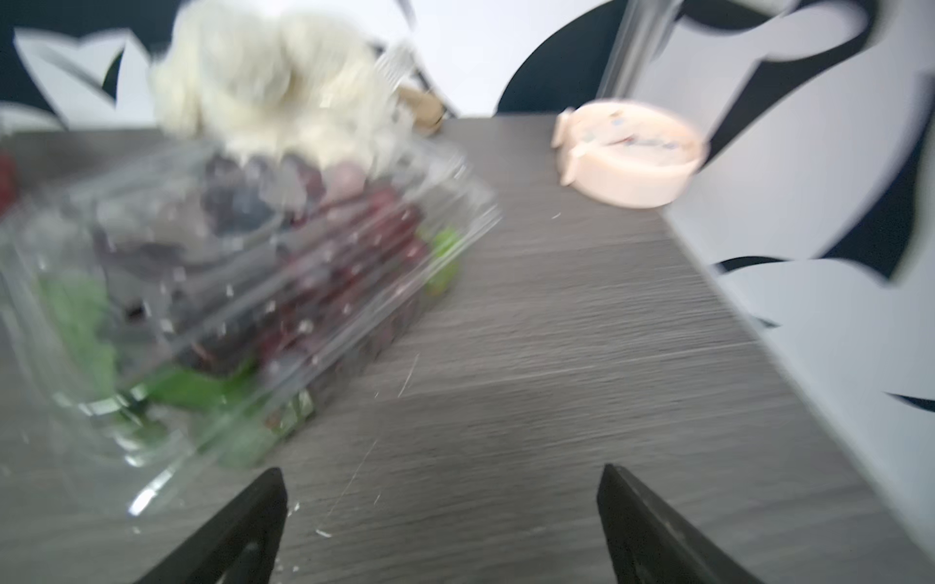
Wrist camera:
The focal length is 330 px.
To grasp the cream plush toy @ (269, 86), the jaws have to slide left.
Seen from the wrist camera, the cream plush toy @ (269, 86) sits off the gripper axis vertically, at 0.11 meters up.
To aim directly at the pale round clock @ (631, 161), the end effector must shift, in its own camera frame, up.
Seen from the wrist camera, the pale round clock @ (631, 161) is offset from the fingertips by 0.16 meters to the right.
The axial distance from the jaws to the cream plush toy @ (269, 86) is 0.18 meters.
